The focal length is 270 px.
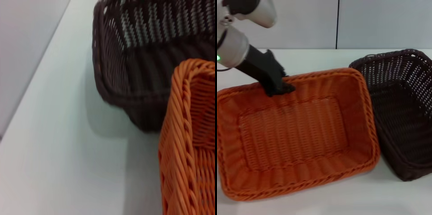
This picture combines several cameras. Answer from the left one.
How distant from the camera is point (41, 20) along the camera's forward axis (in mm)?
502

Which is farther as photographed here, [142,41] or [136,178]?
[142,41]

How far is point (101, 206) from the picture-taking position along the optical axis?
336mm

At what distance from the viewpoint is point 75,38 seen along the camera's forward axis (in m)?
0.515

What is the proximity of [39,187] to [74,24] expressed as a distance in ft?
1.046

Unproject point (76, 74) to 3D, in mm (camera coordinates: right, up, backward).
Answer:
(-53, 56, -465)

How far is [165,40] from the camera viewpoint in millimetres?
476

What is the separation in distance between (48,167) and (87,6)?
34.0 centimetres

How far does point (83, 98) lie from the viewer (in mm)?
434

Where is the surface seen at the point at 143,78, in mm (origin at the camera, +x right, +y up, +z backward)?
(57, 46, -437)

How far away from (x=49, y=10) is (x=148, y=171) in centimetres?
35.8

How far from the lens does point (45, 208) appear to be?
349 mm

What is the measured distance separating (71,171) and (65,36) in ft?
0.889

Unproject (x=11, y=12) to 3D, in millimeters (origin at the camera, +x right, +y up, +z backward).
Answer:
(-145, 145, -423)

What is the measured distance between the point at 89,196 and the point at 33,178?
0.084m

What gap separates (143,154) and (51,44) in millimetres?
284

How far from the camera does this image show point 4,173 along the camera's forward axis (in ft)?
1.270

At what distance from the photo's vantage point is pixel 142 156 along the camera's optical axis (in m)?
0.360

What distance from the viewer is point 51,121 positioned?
1.381 feet
